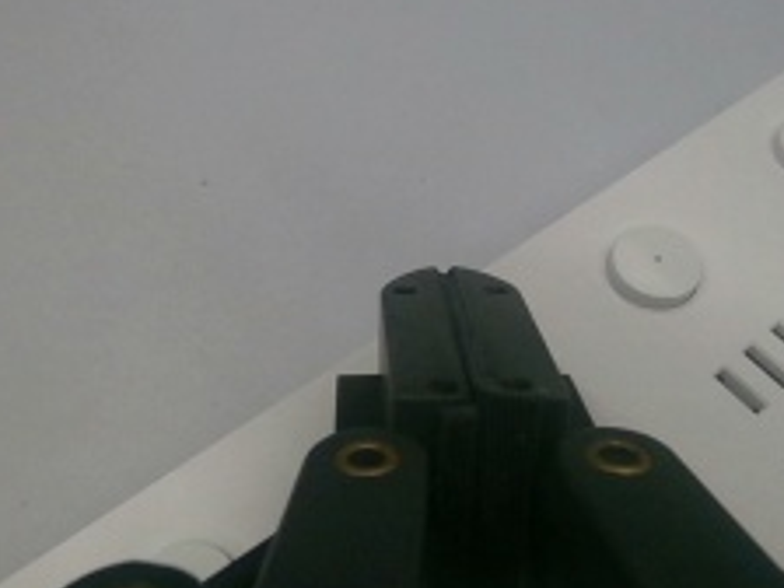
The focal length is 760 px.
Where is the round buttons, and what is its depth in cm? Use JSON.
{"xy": [656, 267], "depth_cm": 11.7}
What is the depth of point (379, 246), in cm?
16.3
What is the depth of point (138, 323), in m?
0.154
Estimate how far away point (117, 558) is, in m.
0.097
